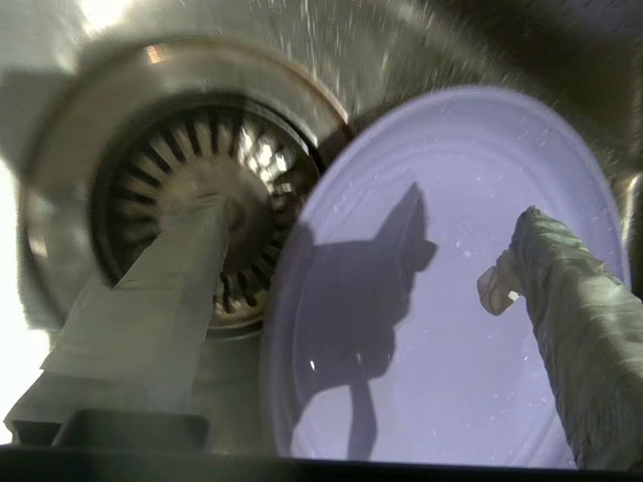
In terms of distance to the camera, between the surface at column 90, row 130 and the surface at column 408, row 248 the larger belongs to the surface at column 408, row 248.
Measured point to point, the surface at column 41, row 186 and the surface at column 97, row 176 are 1.5 cm apart.
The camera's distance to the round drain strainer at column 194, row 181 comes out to 14.6 cm.
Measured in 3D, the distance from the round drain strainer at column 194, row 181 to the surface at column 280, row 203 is 3.1 cm.
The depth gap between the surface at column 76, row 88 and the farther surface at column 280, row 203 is 2.9 cm.
